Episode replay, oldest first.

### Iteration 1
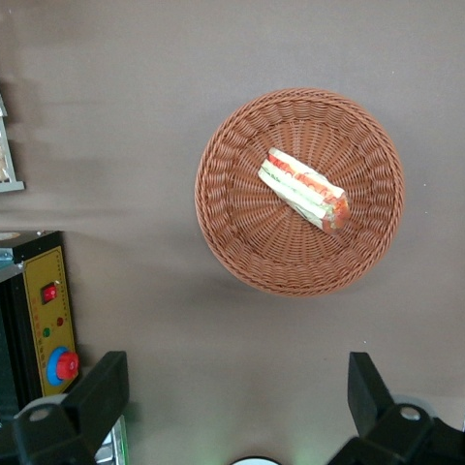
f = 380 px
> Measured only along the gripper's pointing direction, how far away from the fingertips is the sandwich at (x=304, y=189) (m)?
around 0.331m

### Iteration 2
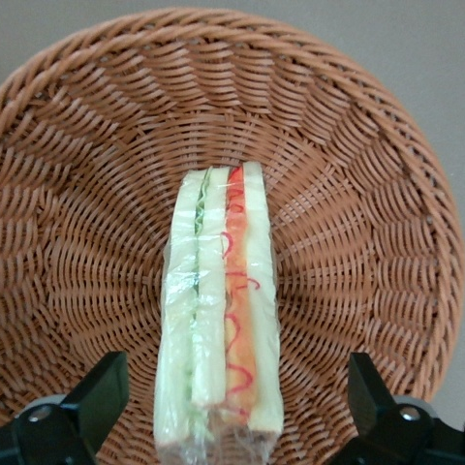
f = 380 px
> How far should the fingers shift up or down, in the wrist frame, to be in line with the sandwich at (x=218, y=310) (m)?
0.022m up
